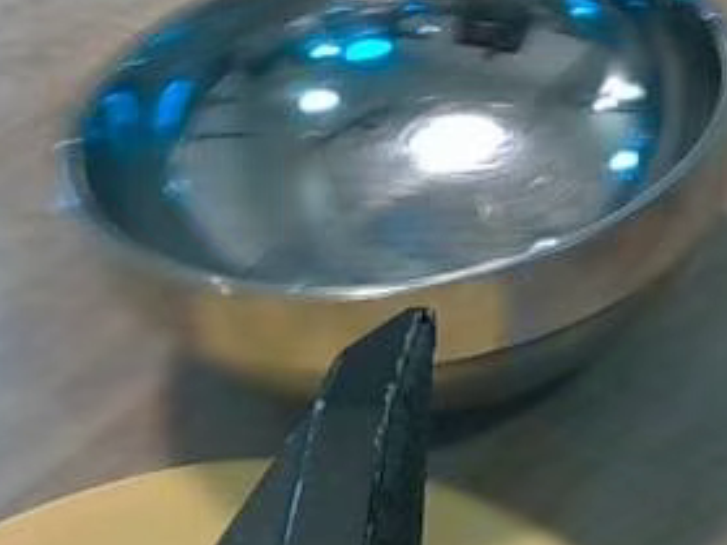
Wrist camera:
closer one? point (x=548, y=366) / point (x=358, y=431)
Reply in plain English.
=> Point (x=358, y=431) is nearer.
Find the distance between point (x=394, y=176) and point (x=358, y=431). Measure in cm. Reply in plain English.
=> I'd say 21.0 centimeters.
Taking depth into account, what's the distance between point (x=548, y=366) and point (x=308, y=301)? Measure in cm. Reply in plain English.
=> Approximately 5.9 centimeters.
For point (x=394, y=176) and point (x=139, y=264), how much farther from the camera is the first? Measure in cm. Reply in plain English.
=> Point (x=394, y=176) is 6.8 centimeters farther back.
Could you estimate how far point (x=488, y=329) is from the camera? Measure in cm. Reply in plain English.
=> It's roughly 21.2 centimeters from the lens.
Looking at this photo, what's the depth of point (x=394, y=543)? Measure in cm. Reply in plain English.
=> 8.0 centimeters, roughly.
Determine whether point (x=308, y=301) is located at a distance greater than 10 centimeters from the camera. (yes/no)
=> yes
